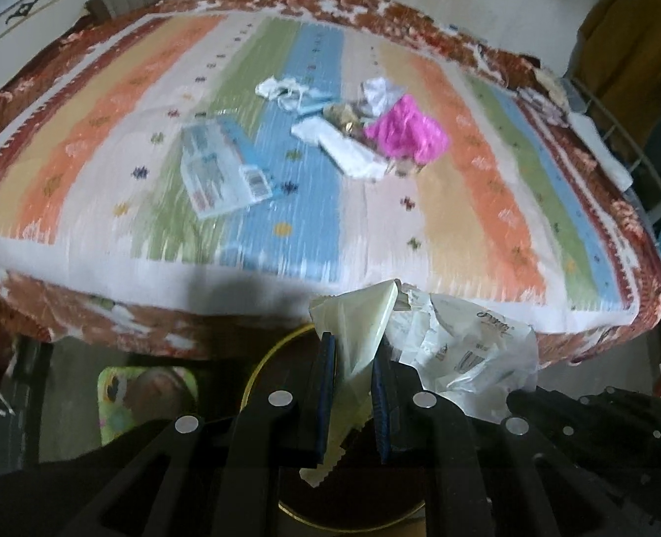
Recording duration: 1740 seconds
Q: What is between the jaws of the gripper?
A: A pale, crumpled wrapper
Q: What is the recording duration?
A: 1740 seconds
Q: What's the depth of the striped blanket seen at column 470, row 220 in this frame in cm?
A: 38.2
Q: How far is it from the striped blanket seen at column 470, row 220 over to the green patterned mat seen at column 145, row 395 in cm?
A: 58.9
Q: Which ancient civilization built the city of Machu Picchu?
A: Machu Picchu was built by the Inca.
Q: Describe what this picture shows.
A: A black gripper holds crumpled packaging above a round container with a yellowish rim, beside a colourful striped cloth with more wrappers lying on it.
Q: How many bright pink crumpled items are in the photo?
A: There is one bright pink crumpled item.
